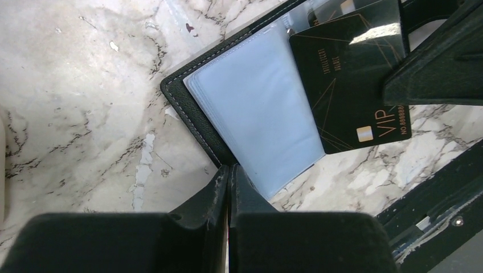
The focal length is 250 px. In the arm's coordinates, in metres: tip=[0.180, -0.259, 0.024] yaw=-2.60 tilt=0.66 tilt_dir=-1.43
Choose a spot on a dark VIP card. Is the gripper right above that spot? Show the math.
Dark VIP card: pixel (349, 50)
Spot straight below the gripper: (226, 162)
Gap right in the picture: about 0.065 m
Gap up in the picture: about 0.069 m
Picture right, in the arm's axes = (cos(yaw), sin(yaw)) = (cos(-2.60), sin(-2.60)) = (-0.857, -0.516)
Picture up, in the arm's axes = (-sin(yaw), cos(yaw)) = (0.516, -0.857)
Move = gap right * picture right + gap up * picture up = 0.065 * (-0.857, -0.516) + 0.069 * (0.516, -0.857) = (-0.020, -0.093) m
New position = tip + move = (0.180, -0.259) + (-0.020, -0.093) = (0.160, -0.352) m
Length of the move = sqrt((-0.020)^2 + (-0.093)^2) = 0.095 m
Lined up (within 0.02 m)? 0.095 >= 0.02, so no
